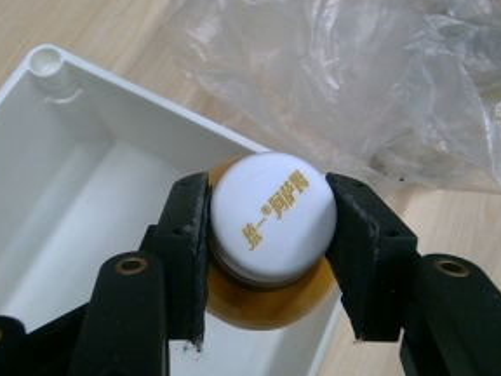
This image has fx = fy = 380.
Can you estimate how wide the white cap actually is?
The physical width of the white cap comes out to 30 millimeters.
